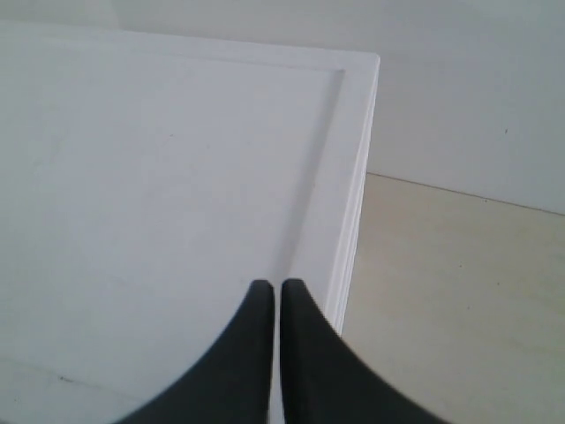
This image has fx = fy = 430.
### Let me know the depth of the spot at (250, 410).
6.2 cm

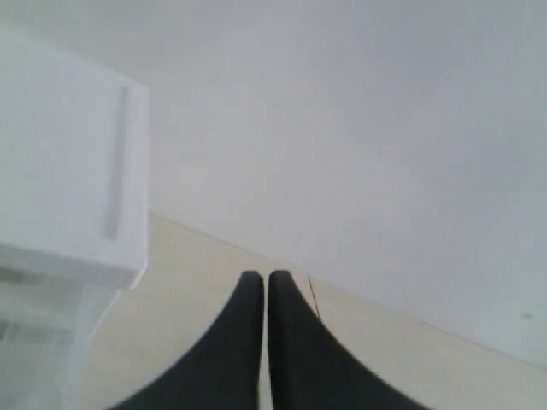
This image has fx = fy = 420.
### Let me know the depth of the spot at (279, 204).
67.8 cm

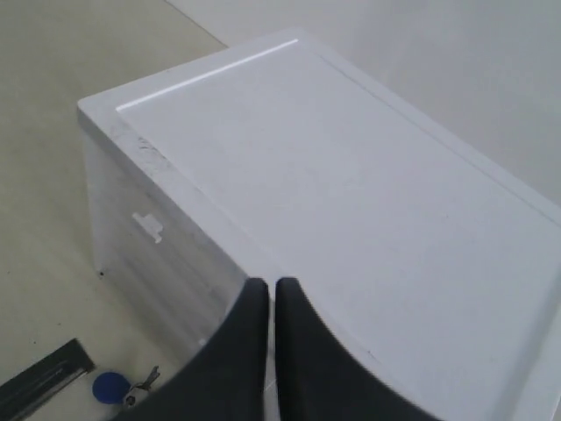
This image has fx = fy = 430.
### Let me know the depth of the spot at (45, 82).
65.4 cm

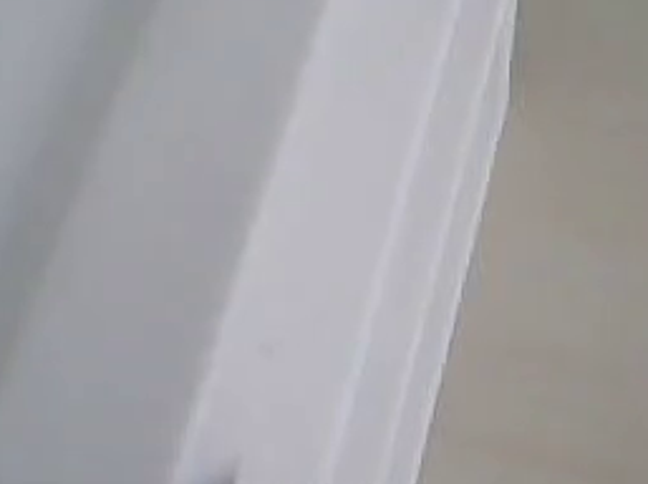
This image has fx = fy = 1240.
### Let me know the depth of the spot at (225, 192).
11.5 cm

